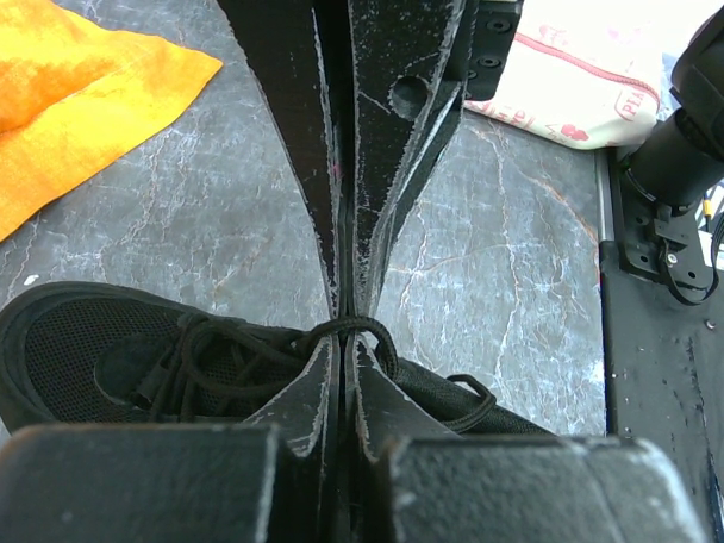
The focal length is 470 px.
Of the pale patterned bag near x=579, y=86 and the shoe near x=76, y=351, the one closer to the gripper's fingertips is the shoe.
